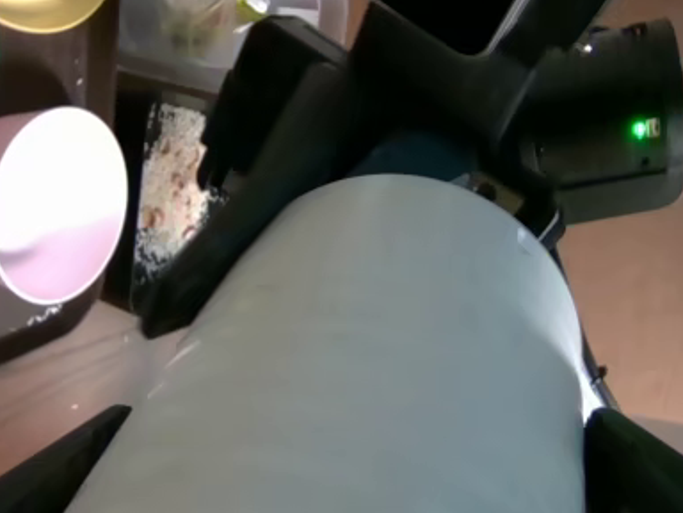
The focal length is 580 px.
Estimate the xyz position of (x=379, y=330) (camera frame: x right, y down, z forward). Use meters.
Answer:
(0.005, 0.010, 0.079)

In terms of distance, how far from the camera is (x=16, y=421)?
41.2 cm

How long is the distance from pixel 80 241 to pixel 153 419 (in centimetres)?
36.2

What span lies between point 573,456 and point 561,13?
96 millimetres

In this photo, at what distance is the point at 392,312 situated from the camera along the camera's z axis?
3.24 inches

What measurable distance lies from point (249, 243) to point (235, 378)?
0.131ft

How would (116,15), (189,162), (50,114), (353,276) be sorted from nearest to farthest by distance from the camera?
1. (353,276)
2. (50,114)
3. (116,15)
4. (189,162)

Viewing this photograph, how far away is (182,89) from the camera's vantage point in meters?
0.530

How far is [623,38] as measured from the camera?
194 mm

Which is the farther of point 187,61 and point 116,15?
point 187,61

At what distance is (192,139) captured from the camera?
0.576m

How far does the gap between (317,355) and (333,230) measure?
2.8 centimetres

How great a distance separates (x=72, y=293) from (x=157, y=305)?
1.028 ft

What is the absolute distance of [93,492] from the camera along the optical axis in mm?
70

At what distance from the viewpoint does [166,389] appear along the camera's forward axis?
0.081 metres

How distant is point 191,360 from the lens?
84mm

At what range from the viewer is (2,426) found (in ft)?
1.310

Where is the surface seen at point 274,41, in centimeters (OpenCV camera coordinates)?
(-1.8, -5.7, 15.2)

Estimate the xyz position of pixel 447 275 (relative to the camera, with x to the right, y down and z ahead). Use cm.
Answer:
(1.6, 0.3, 9.0)

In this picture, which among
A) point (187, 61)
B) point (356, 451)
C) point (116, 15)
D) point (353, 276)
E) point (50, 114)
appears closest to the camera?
point (356, 451)

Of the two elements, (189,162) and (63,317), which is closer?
(63,317)

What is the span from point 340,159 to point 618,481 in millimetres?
89

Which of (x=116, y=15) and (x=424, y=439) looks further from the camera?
(x=116, y=15)
